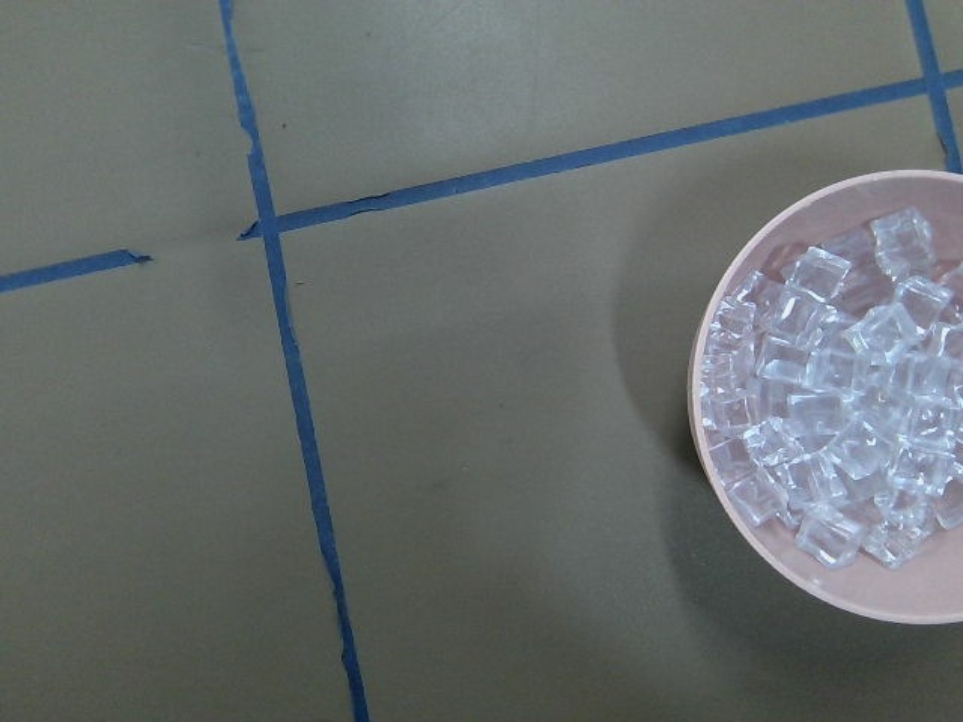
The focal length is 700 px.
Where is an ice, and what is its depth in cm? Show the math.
Position in the image: (905, 236)
Edge pixels: (897, 213), (910, 276)
Size in the image = sqrt((910 - 897)^2 + (276 - 213)^2) = 64 px
Physical size: about 3.3 cm
Distance from the camera = focal length * physical size / size in the image = 700 * 3.3 / 64 = 36.1 cm
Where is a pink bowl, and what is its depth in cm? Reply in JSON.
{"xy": [921, 593], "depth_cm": 32.4}
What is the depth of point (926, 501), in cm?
35.0
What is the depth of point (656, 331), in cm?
40.6
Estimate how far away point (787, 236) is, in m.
0.338
